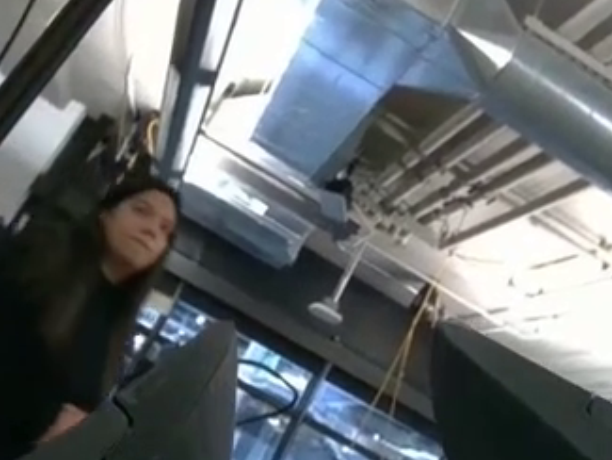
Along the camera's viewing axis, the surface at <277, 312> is 4.98 m out.
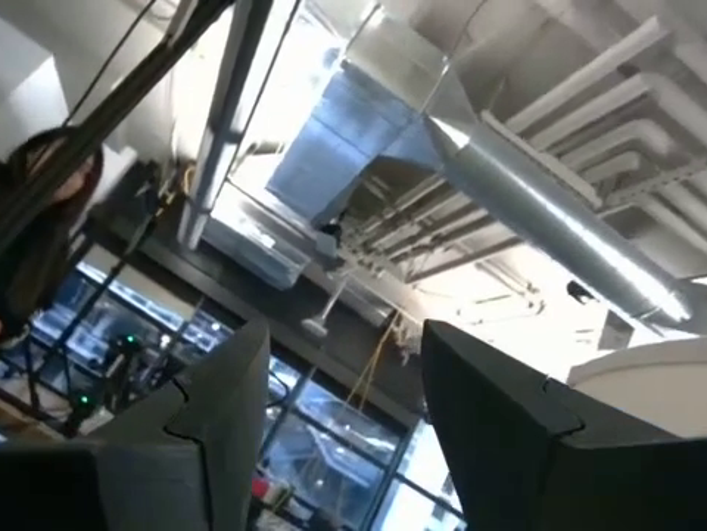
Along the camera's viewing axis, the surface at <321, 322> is 5.05 m out.
